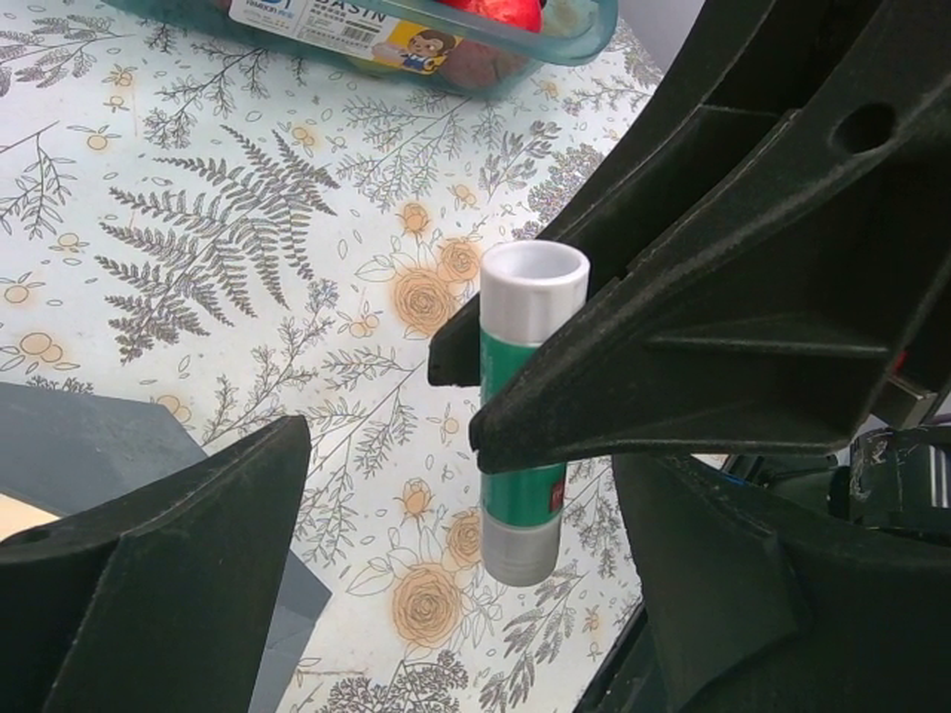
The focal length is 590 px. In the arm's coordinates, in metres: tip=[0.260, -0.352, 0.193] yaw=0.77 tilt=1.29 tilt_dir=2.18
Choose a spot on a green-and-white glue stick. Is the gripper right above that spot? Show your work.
Green-and-white glue stick: at (532, 278)
Spot straight below the gripper: (458, 432)
Error right in the picture ≈ -0.017 m, ignoring height (the point only appears right of the landing spot because of the viewpoint)
Error up in the picture ≈ 0.012 m
Picture right, in the arm's axes = (cos(yaw), sin(yaw)) = (cos(0.77), sin(0.77)) = (0.718, 0.696)
Picture up, in the arm's axes = (-sin(yaw), cos(yaw)) = (-0.696, 0.718)
Move = error right * picture right + error up * picture up = -0.017 * (0.718, 0.696) + 0.012 * (-0.696, 0.718) = (-0.021, -0.003) m
Goal = tip + move = (0.260, -0.352) + (-0.021, -0.003) = (0.239, -0.355) m
Length of the move = sqrt((-0.021)^2 + (-0.003)^2) = 0.021 m
Lined up (within 0.02 m)? 0.021 >= 0.02, so no
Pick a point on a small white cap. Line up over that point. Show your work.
Small white cap: at (520, 556)
Spot straight below the gripper: (458, 432)
Error right in the picture ≈ 0.008 m
Error up in the picture ≈ -0.030 m
Picture right, in the arm's axes = (cos(yaw), sin(yaw)) = (cos(0.77), sin(0.77)) = (0.718, 0.696)
Picture up, in the arm's axes = (-sin(yaw), cos(yaw)) = (-0.696, 0.718)
Move = error right * picture right + error up * picture up = 0.008 * (0.718, 0.696) + (-0.030) * (-0.696, 0.718) = (0.027, -0.016) m
Goal = tip + move = (0.260, -0.352) + (0.027, -0.016) = (0.287, -0.368) m
Length of the move = sqrt(0.027^2 + (-0.016)^2) = 0.031 m
Already lined up (within 0.02 m)? 0.031 >= 0.02, so no
